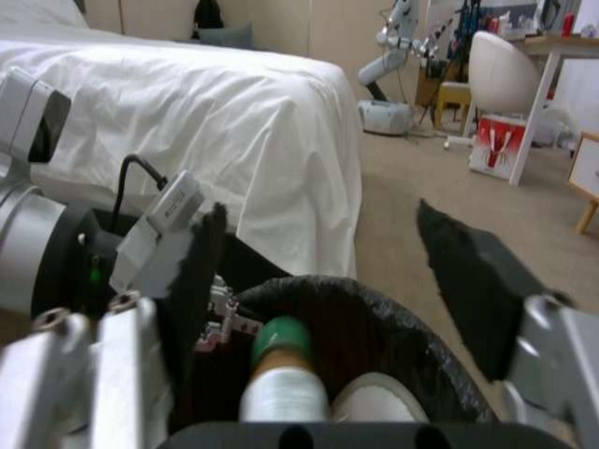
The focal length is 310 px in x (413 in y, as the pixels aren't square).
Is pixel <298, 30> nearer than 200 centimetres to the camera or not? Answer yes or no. No
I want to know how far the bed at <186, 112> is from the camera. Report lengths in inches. 20.7 inches
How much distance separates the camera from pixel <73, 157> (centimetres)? 56.8 centimetres
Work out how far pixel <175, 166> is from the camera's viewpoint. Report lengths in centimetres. 53.3 centimetres
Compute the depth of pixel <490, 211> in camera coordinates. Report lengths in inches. 67.8 inches
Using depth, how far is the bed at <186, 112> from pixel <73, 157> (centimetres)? 23.9 centimetres
